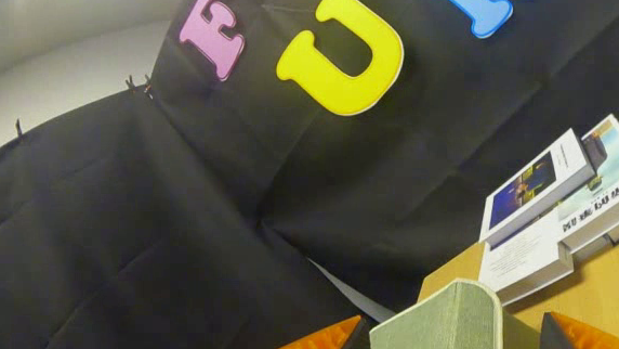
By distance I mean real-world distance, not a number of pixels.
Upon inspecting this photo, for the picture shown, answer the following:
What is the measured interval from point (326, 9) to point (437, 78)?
36.3cm

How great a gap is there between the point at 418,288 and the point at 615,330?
0.823 metres

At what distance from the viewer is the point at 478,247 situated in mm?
738

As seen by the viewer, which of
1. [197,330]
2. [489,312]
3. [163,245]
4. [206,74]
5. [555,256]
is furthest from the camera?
[206,74]

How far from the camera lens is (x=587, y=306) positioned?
0.313m

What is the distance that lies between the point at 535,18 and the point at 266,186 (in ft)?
3.082

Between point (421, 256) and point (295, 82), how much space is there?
2.193 feet

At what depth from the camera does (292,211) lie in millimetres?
1153

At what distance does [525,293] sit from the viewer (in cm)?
40.5

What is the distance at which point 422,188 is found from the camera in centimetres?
89.1

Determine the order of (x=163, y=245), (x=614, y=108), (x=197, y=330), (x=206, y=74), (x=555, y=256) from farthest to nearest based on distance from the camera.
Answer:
(x=206, y=74), (x=163, y=245), (x=197, y=330), (x=614, y=108), (x=555, y=256)

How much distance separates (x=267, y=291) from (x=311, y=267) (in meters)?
0.188

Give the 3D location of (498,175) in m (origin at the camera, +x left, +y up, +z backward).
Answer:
(-0.453, 0.000, -0.772)

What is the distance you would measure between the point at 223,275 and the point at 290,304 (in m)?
0.220

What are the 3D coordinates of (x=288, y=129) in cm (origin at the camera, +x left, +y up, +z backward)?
(6.6, 14.6, -103.6)

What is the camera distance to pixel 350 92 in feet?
2.938

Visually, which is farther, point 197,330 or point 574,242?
point 197,330

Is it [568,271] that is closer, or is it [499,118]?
[568,271]

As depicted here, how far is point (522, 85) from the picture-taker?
2.186ft

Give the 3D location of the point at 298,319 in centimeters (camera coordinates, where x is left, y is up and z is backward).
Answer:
(6.7, -47.7, -98.4)

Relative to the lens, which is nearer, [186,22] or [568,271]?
[568,271]

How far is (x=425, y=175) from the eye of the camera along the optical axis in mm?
872

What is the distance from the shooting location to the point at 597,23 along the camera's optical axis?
50.8cm
